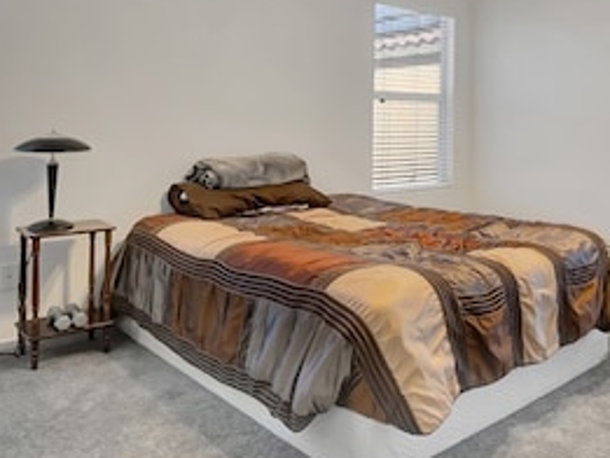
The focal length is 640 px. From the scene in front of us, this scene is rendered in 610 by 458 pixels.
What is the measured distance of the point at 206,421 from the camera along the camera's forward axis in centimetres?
270

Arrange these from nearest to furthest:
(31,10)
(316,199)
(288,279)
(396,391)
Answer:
1. (396,391)
2. (288,279)
3. (31,10)
4. (316,199)

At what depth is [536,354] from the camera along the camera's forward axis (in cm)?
247

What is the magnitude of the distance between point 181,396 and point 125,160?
4.86 feet

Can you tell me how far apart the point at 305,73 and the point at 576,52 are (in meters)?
2.13

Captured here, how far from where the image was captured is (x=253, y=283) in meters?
2.60

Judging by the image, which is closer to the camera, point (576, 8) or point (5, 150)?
point (5, 150)

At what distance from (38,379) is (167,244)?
77 centimetres

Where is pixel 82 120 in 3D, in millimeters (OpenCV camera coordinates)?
(-1169, -616, 3641)

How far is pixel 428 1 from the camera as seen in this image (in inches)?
199

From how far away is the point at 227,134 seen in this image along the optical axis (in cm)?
418

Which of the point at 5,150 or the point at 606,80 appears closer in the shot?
the point at 5,150

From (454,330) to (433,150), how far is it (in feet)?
11.2

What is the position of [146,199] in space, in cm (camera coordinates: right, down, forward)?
(-89, -20, 395)

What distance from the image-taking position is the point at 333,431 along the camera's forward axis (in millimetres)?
2219

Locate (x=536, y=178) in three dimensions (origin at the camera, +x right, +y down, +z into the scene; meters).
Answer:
(1.92, -0.42, 5.05)

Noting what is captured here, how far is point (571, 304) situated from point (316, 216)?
1571 mm

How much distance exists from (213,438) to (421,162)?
11.0 feet

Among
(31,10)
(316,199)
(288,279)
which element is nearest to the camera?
(288,279)

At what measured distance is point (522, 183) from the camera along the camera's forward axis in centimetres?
516

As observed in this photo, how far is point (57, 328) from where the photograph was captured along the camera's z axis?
11.4ft

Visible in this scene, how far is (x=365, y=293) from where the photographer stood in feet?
7.05

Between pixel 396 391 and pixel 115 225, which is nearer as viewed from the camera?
pixel 396 391
